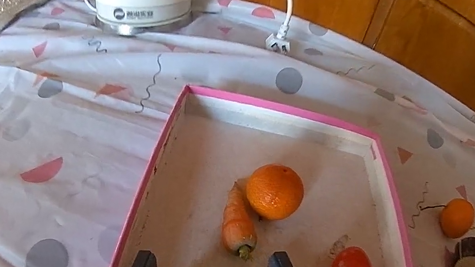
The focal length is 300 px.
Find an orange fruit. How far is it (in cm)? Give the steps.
Position in the image: (274, 187)
Endpoints: (254, 171), (294, 210)
Span in the image = √((294 − 254)² + (210 − 171)²) = 56 px
Actual span ≈ 3.8 cm
Distance = focal length × actual span / span in the image = 300 × 3.8 / 56 = 20.4 cm
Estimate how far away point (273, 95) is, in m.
0.320
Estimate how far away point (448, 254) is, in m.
0.223
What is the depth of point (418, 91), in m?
0.385
